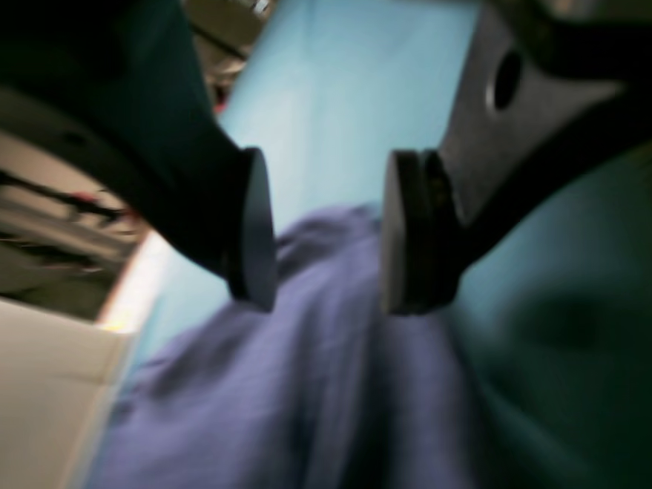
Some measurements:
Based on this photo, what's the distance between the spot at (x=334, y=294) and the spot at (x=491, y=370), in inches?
3.6 inches
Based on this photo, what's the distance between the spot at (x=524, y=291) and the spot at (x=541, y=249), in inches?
0.5 inches
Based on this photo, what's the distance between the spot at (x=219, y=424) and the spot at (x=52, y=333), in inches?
24.8 inches
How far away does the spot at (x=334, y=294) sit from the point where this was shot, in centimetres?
18.9 centimetres
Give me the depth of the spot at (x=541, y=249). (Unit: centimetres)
11.0 centimetres
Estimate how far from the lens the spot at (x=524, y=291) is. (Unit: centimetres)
10.9 centimetres
